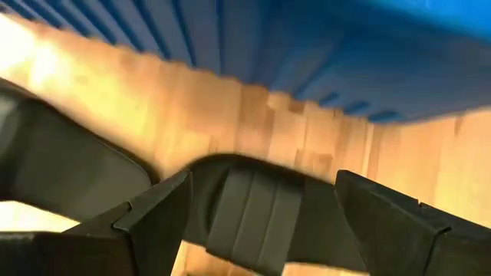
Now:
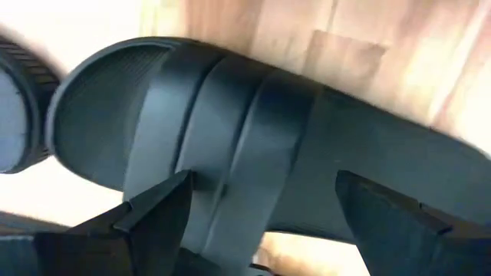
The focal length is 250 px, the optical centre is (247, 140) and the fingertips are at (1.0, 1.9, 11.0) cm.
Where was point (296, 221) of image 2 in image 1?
[307, 255]
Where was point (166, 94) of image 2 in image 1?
[237, 180]
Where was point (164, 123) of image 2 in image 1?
[235, 199]
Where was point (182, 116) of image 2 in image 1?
[244, 195]
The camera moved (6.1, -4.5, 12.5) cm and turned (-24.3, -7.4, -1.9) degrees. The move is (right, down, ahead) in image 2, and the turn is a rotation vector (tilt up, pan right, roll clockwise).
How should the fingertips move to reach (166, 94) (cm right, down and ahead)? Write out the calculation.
Same point in image 1: (237, 180)
Lens distortion: small
With the camera's turn undone = (237, 180) rotated by (24.3, 7.4, 1.9) degrees = (270, 72)
Shift in x = 270 - 166 = 104 px
Pixels from centre = 270 - 247 = 23 px
Depth = (focal length * move right - pixels from centre * move ahead) / shift = (250 * 6.1 - 23 * 12.5) / 104 = (1525 - 287.5) / 104 = 1237.5 / 104 = 11.9 cm
Right of the camera = (x - centre x) * depth / focal length = (166 - 247) * 11.9 / 250 = -3.9 cm
Down from the camera = (y - centre y) * depth / focal length = (94 - 140) * 11.9 / 250 = -2.2 cm
From the fingertips = (right, down, depth) - fingertips = (-3.9, -2.2, 11.9) - (1.0, 1.9, 11.0) = (-4.9, -4.1, 0.9) cm
Would the fingertips close on that exact spot? no
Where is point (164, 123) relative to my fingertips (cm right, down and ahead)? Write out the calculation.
Same point in image 1: (235, 199)
Lens distortion: small
With the camera's turn undone = (235, 199) rotated by (24.3, 7.4, 1.9) degrees = (268, 91)
Shift in x = 268 - 164 = 104 px
Pixels from centre = 268 - 247 = 21 px
Depth = (focal length * move right - pixels from centre * move ahead) / shift = (250 * 6.1 - 21 * 12.5) / 104 = (1525 - 262.5) / 104 = 1262.5 / 104 = 12.1 cm
Right of the camera = (x - centre x) * depth / focal length = (164 - 247) * 12.1 / 250 = -4.0 cm
Down from the camera = (y - centre y) * depth / focal length = (123 - 140) * 12.1 / 250 = -0.8 cm
From the fingertips = (right, down, depth) - fingertips = (-4.0, -0.8, 12.1) - (1.0, 1.9, 11.0) = (-5.0, -2.7, 1.1) cm
Would the fingertips close on that exact spot? no
